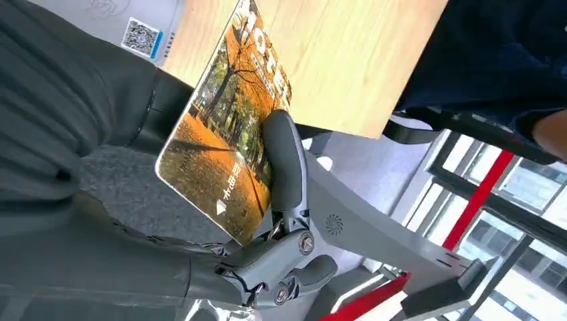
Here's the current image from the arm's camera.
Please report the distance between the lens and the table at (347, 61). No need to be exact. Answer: About 43 cm
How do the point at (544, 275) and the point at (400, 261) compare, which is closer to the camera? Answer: The point at (400, 261)
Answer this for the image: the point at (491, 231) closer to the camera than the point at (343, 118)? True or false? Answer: False
